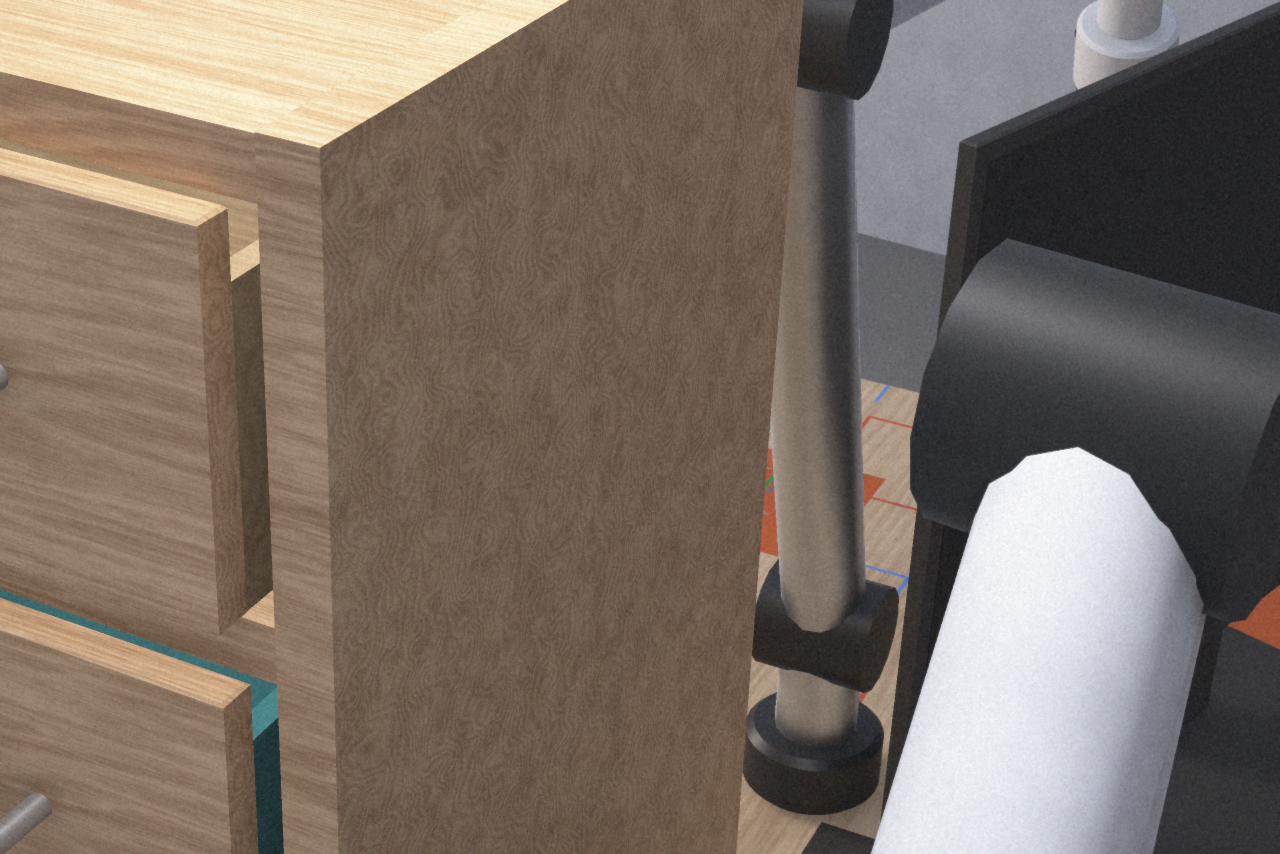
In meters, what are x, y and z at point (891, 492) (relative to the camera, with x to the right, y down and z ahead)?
(0.160, 0.042, 1.492)

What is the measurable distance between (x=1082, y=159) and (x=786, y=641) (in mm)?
333

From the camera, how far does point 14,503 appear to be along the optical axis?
0.597 m

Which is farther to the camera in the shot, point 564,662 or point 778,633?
point 778,633

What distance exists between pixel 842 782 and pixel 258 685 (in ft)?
1.544

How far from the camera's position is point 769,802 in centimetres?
121.0

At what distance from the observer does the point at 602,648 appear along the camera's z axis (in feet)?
2.468

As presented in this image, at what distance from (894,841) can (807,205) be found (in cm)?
55.0

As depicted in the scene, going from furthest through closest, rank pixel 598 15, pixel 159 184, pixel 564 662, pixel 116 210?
pixel 159 184 → pixel 564 662 → pixel 598 15 → pixel 116 210

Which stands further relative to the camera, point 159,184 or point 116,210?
point 159,184

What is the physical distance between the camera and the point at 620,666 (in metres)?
0.771

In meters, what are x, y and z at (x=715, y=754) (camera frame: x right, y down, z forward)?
(0.029, 0.124, 0.887)

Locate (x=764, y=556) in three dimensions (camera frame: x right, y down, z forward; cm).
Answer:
(7.6, 7.9, 141.8)

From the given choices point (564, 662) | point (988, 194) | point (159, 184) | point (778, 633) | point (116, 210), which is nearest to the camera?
point (116, 210)

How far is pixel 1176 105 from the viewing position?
3.195ft

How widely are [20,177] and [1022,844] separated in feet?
0.920

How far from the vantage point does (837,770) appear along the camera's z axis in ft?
3.889

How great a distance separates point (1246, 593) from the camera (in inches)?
18.92

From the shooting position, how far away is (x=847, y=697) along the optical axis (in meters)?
1.186

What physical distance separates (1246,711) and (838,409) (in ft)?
1.222

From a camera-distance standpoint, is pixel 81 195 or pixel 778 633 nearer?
pixel 81 195

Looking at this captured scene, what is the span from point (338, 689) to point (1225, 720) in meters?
0.793

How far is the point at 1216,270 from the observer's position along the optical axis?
3.485ft
